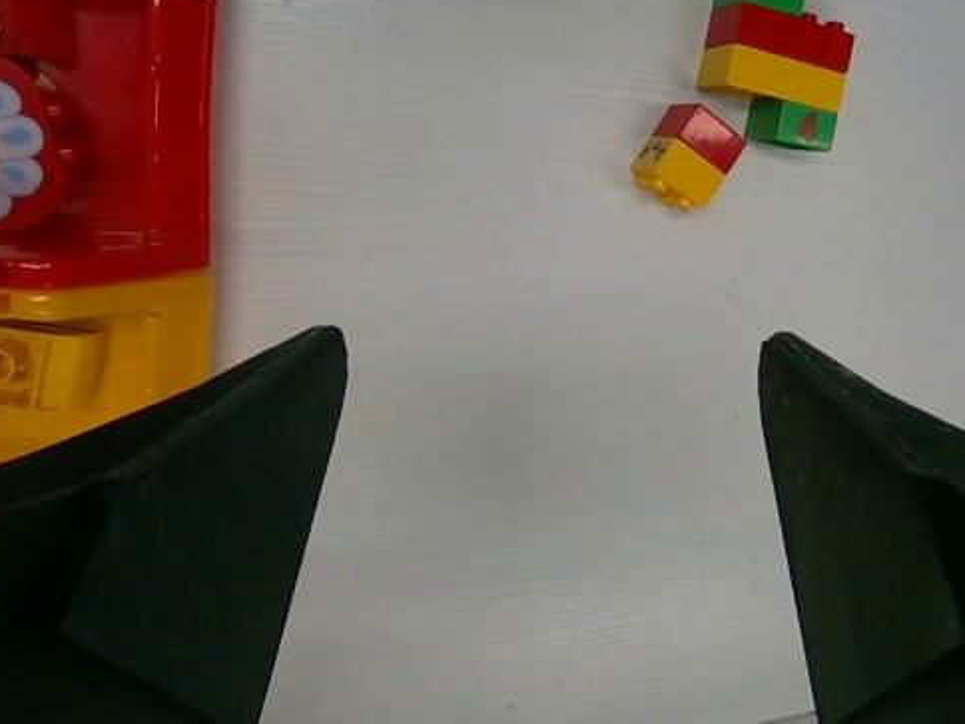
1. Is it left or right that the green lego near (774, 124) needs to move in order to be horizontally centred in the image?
left
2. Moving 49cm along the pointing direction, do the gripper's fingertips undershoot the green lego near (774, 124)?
No.
